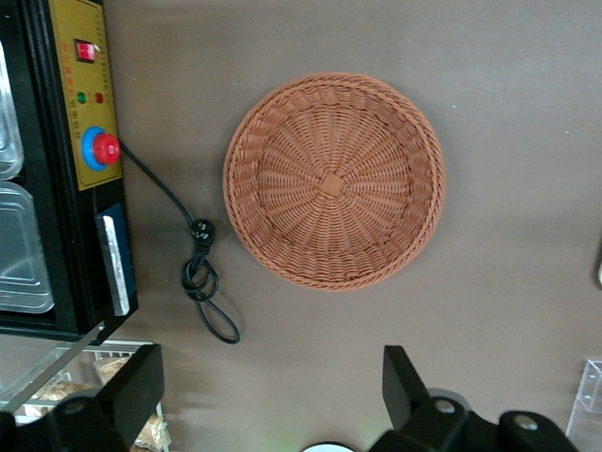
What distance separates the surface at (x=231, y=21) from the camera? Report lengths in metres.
0.501 metres
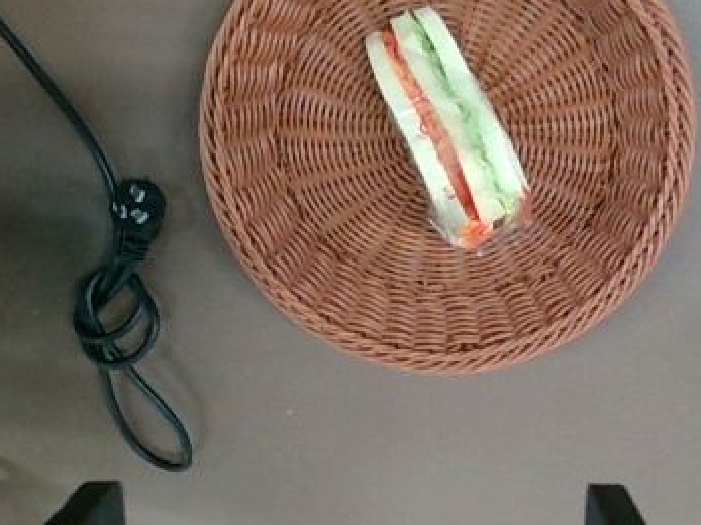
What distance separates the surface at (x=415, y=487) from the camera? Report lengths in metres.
0.598 metres
